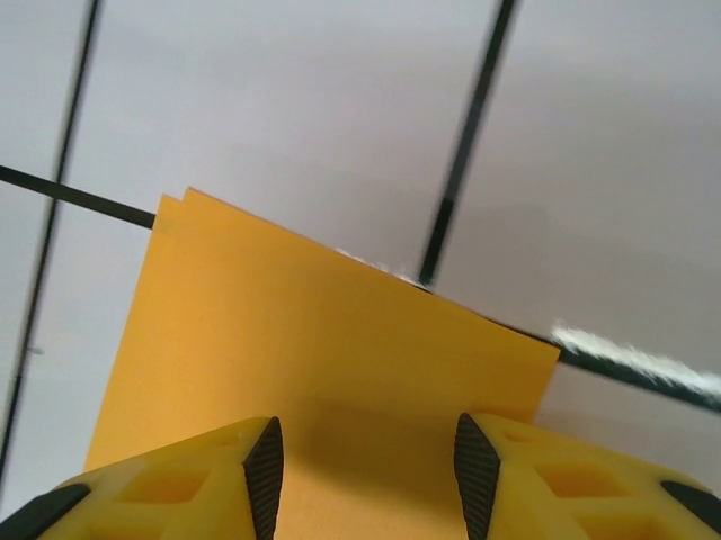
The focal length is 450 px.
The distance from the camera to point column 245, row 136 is 0.103 m.
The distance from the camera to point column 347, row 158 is 0.097 m.
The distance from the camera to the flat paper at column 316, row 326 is 0.101 m.
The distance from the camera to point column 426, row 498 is 0.096 m.
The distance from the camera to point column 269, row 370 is 0.104 m.
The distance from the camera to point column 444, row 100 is 0.091 m.
